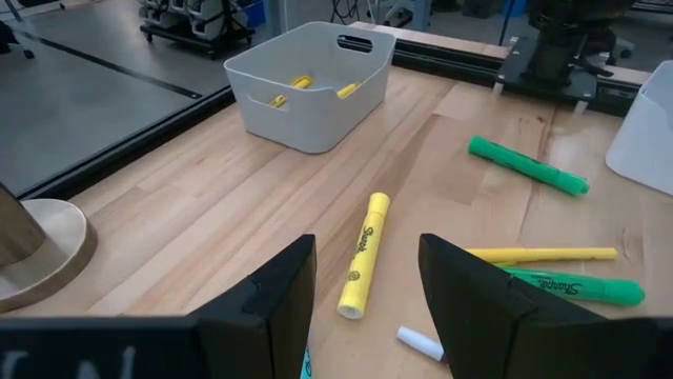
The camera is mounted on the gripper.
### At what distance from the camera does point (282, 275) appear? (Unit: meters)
That's 0.076 m.

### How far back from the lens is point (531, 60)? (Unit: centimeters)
48.4 cm from the camera.

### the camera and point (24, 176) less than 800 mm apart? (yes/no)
no

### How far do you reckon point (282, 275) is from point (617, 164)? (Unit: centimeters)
Roughly 41.5 cm.

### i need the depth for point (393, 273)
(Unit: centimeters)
Estimated at 27.0 cm.

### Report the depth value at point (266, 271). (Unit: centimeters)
It's 7.9 cm away.

